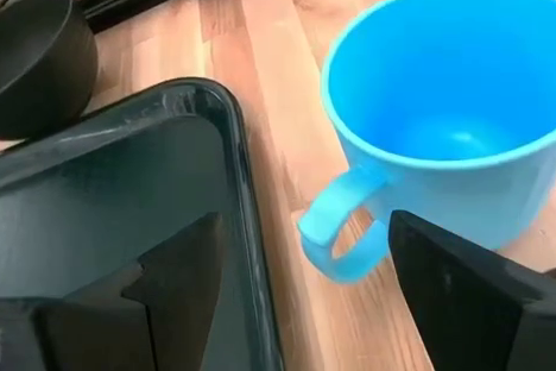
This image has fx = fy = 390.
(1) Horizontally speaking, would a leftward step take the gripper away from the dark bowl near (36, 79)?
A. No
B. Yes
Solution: A. No
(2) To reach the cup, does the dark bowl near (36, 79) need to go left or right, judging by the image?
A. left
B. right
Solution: B. right
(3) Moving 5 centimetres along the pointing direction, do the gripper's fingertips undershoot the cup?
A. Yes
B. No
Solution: A. Yes
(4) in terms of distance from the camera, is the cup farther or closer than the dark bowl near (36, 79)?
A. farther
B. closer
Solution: B. closer
